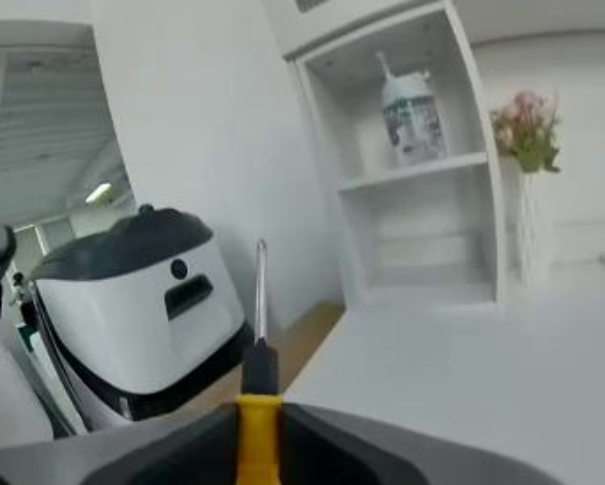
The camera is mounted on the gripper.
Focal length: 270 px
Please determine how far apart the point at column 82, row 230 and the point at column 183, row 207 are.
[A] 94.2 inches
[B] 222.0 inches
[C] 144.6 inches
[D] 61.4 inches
B
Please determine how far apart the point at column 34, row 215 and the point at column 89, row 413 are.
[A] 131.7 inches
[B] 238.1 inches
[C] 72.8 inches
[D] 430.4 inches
B
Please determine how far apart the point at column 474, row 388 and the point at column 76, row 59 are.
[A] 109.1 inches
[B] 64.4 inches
A
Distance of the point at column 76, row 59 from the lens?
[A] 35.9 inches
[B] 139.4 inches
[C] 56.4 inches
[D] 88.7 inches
C
